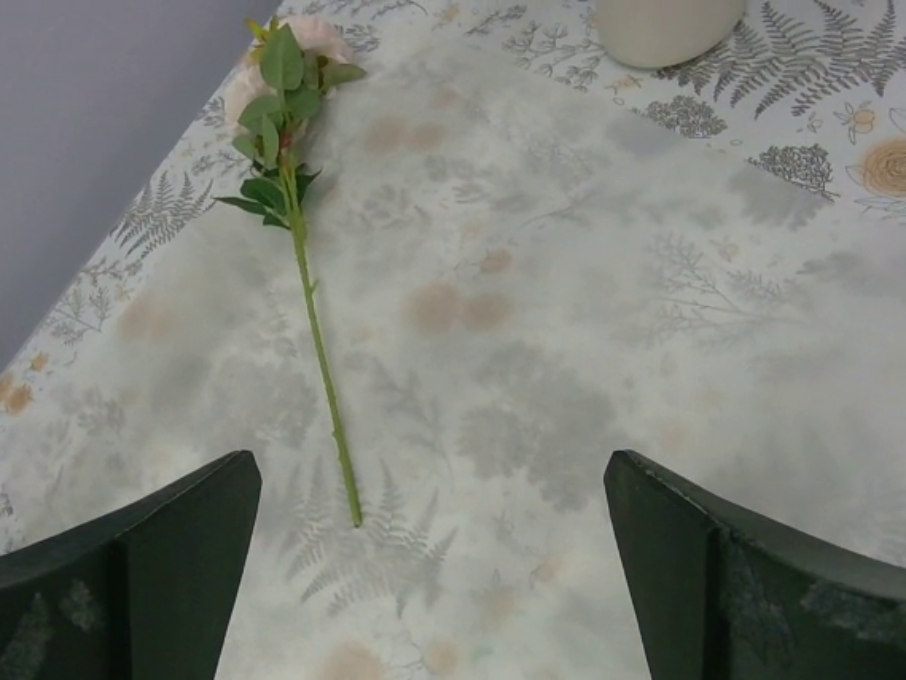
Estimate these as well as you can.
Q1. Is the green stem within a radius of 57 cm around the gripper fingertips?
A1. yes

